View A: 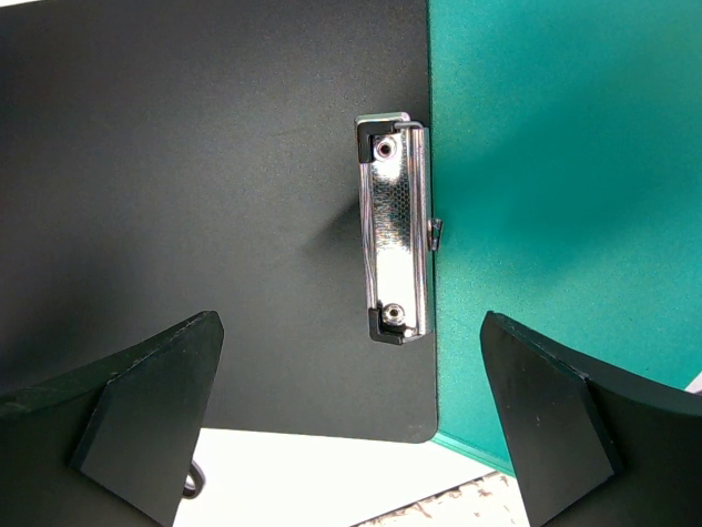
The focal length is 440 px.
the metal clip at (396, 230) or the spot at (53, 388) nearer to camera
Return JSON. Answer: {"estimate": "spot at (53, 388)"}
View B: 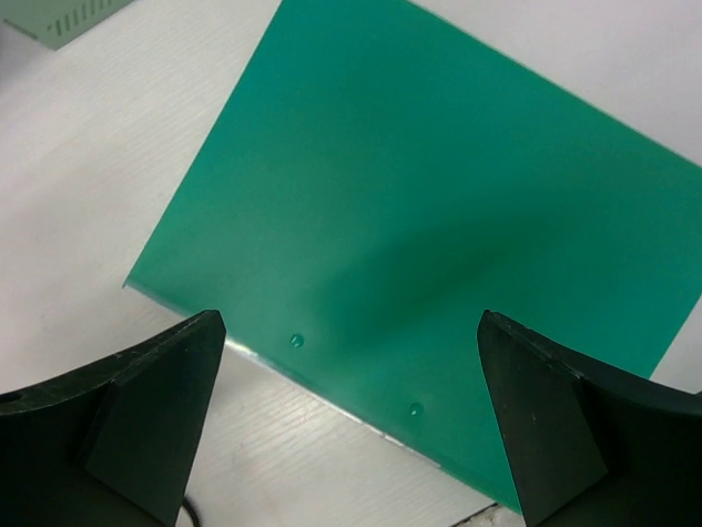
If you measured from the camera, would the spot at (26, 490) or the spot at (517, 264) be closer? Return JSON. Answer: {"estimate": "spot at (26, 490)"}
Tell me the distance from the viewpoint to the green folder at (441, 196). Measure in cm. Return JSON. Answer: {"estimate_cm": 28}
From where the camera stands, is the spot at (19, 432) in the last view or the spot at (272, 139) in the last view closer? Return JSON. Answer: {"estimate": "spot at (19, 432) in the last view"}
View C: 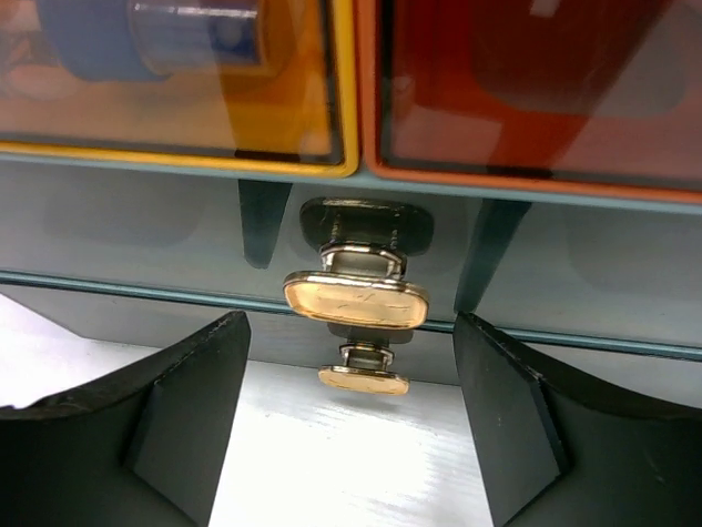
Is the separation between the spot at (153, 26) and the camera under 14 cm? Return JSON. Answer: {"estimate": true}
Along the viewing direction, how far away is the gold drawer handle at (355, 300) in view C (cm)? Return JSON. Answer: {"estimate_cm": 12}
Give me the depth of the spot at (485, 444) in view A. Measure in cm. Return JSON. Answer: {"estimate_cm": 22}
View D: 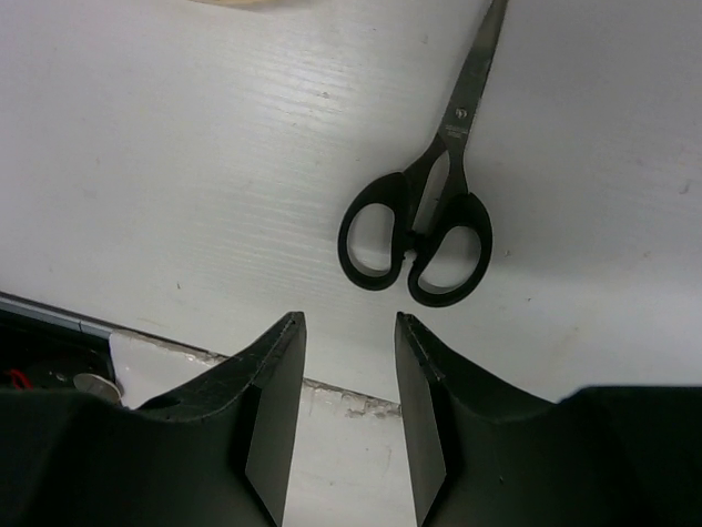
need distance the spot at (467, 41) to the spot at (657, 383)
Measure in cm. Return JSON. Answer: {"estimate_cm": 17}
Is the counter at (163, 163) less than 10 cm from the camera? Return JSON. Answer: {"estimate": false}
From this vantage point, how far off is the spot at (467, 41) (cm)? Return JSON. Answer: {"estimate_cm": 13}
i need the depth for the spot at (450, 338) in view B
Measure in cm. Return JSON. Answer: {"estimate_cm": 28}
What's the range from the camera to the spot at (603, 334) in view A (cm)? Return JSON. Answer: {"estimate_cm": 19}
